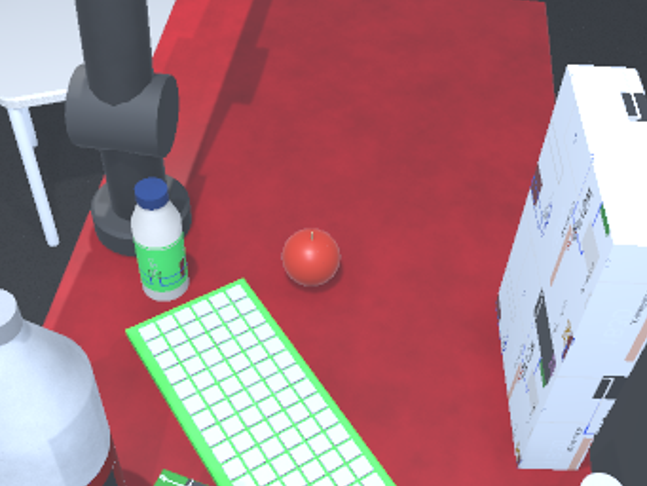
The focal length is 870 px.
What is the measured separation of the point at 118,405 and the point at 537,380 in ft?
1.257

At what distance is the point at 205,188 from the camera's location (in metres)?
1.009

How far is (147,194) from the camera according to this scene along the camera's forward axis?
0.807m

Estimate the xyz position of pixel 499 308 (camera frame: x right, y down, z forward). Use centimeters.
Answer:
(18.2, 6.7, 88.8)

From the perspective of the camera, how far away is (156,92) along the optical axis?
2.668 ft

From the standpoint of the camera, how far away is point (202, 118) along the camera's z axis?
3.581 feet

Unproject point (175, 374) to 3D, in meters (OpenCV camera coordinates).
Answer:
(-0.138, 0.123, 0.818)

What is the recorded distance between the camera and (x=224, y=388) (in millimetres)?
810

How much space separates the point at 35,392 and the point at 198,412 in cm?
28.8

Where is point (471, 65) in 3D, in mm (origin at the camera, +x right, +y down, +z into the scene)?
(203, -243, 1190)

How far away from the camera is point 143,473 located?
0.769m

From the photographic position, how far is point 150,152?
0.837 meters

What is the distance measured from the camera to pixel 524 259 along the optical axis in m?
0.793

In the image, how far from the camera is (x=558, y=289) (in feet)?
2.219
